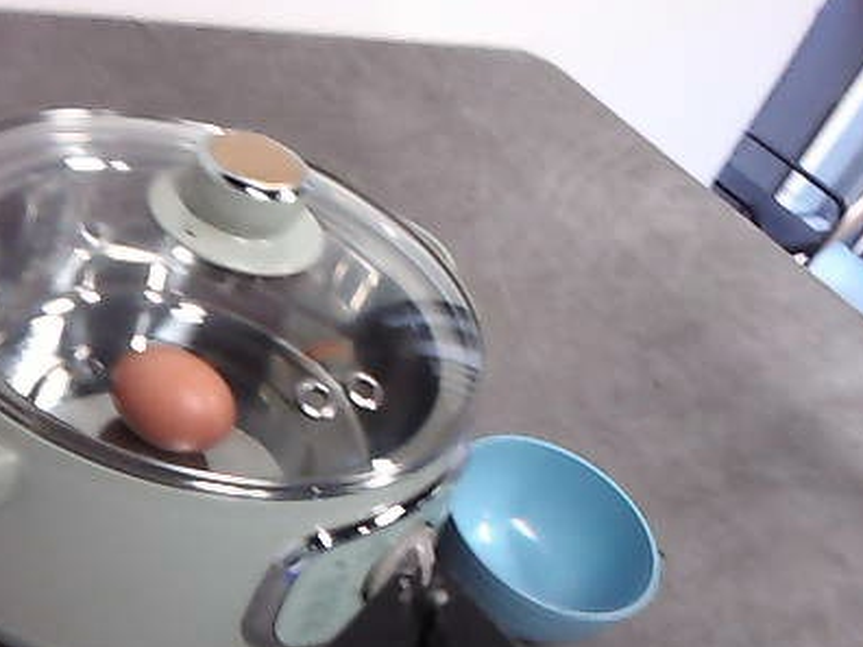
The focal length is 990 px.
Turning the picture 90 degrees clockwise into portrait, which half would hold the lid, the top or bottom? Answer: top
Looking from the bottom of the picture upward, is the lid seen later than the egg at (175, 397)? Answer: yes
Suppose the picture were reflected as in a mirror. Where would the gripper sit relative to the lid, left or right? Answer: left
